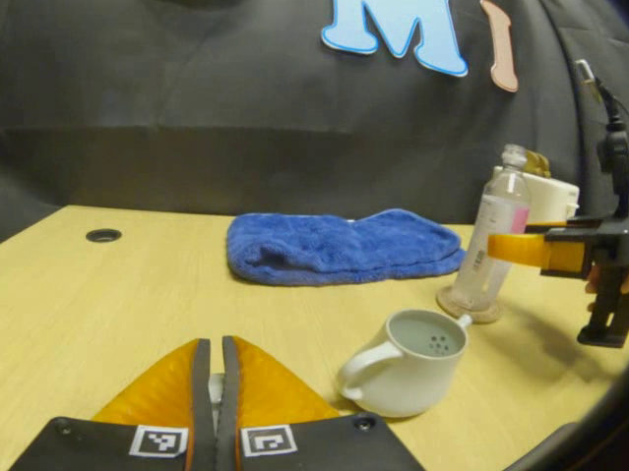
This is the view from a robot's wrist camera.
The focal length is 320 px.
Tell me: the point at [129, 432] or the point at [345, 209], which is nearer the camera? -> The point at [129, 432] is in front.
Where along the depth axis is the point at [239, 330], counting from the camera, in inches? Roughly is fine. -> The camera is 11 inches from the point at [239, 330].
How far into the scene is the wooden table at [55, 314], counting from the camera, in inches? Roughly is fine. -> Looks like 9 inches.
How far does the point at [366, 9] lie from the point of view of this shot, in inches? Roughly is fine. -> The point at [366, 9] sits about 21 inches away.
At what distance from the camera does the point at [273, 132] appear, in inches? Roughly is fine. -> Somewhere near 22 inches.
